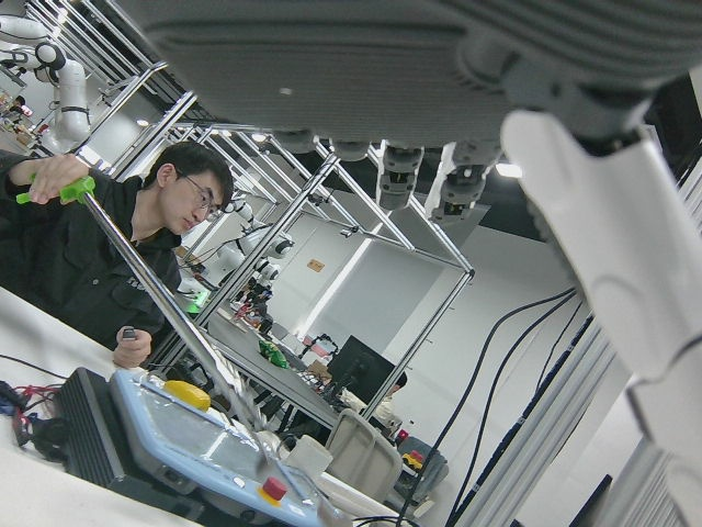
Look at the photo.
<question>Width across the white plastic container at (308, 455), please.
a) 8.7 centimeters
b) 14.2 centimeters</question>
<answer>a</answer>
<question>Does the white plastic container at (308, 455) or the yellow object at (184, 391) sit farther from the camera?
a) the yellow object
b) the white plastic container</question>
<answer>b</answer>
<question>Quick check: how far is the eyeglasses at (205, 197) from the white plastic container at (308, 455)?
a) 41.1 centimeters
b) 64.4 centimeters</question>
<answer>b</answer>
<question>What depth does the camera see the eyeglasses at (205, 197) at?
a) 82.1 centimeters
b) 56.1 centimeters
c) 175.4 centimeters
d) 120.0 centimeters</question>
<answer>d</answer>
